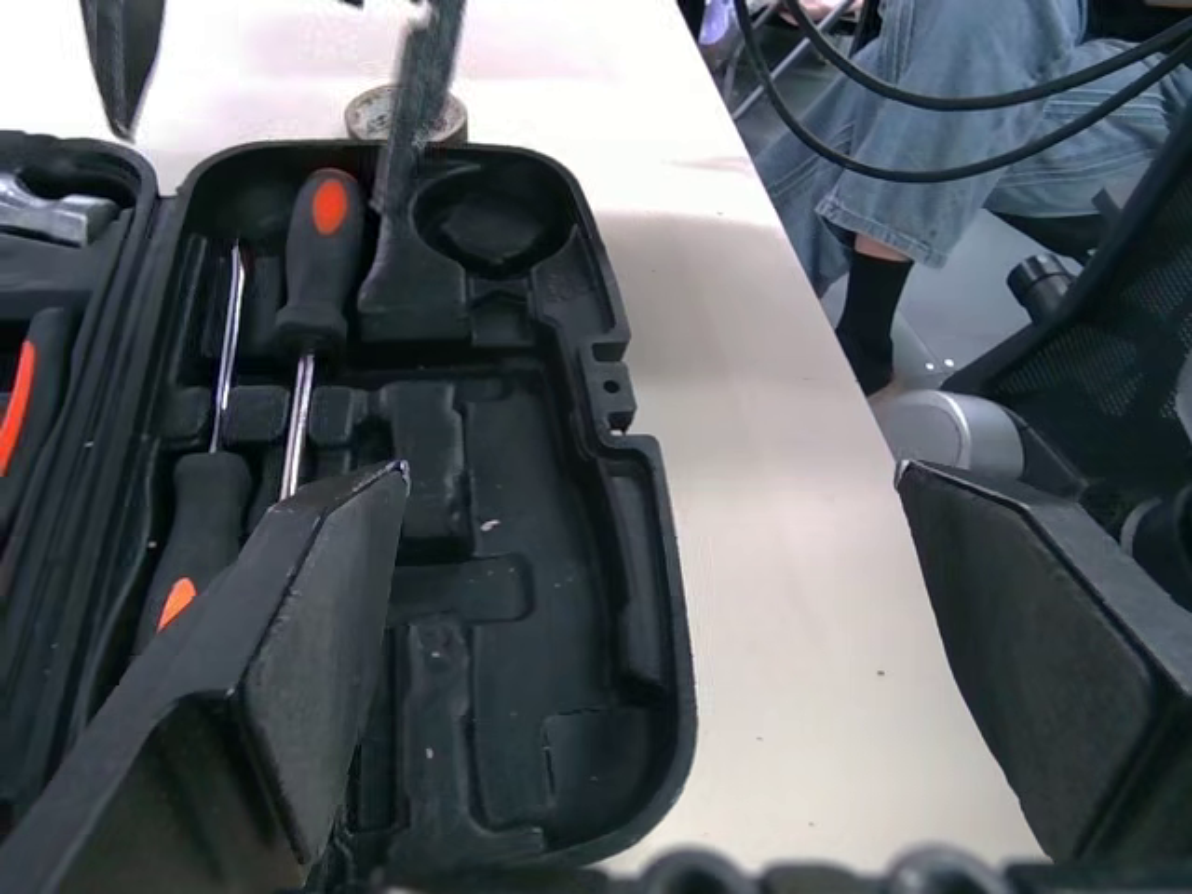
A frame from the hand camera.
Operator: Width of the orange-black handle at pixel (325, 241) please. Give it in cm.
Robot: Maybe 2.3 centimetres.
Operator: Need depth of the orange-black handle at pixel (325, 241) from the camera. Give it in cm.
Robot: The depth is 24.4 centimetres.
